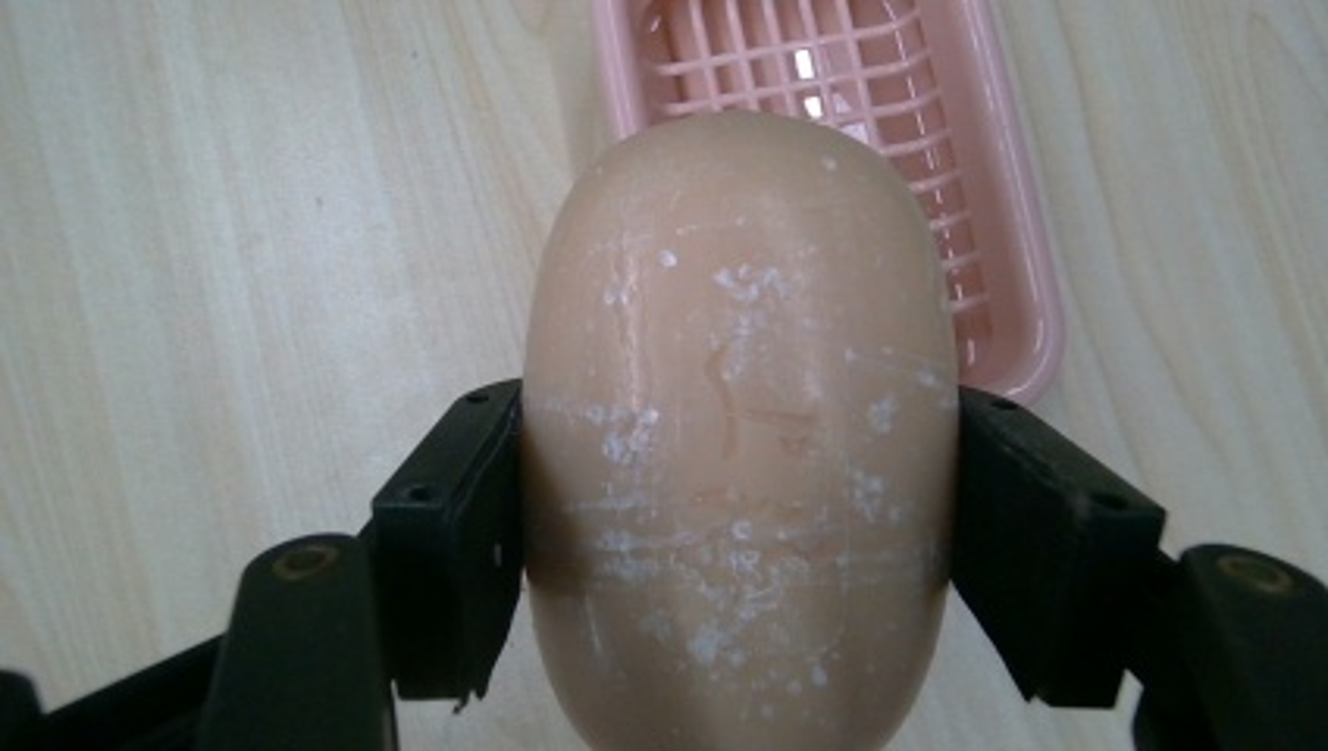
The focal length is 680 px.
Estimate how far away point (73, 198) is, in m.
0.17
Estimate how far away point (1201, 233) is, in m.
0.18
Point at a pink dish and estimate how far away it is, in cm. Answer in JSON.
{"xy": [881, 70], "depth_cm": 16.1}
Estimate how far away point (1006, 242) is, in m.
0.15
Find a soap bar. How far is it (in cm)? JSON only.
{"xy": [740, 398], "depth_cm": 6.8}
